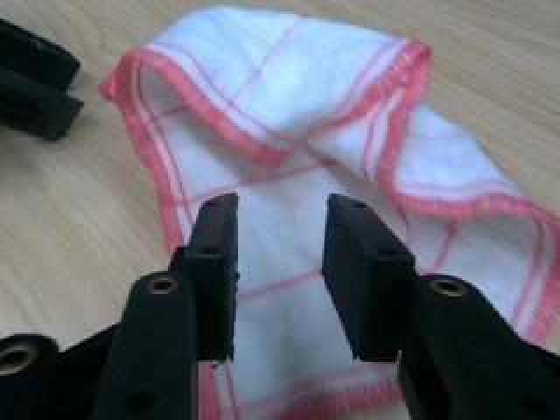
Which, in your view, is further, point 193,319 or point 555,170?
point 555,170

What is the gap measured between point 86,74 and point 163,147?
82mm

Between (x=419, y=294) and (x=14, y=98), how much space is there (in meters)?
0.175

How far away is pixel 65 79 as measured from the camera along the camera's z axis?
0.601 ft

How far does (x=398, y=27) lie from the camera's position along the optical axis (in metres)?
0.266

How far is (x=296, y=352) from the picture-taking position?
0.137 m

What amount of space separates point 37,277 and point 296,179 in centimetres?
11.4

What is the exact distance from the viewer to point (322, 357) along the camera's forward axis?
137 mm

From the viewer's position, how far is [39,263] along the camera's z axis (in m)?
0.143

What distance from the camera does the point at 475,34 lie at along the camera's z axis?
0.886 feet

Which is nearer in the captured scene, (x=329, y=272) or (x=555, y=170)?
(x=329, y=272)

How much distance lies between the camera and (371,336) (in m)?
0.080

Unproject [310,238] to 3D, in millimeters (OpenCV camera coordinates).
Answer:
(12, 12, 161)

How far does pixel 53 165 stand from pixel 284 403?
14.5 centimetres

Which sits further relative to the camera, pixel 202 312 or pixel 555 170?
pixel 555 170

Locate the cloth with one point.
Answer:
[310, 121]

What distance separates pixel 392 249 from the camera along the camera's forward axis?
7.9 cm

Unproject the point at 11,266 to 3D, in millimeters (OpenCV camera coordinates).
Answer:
(-106, 23, 140)
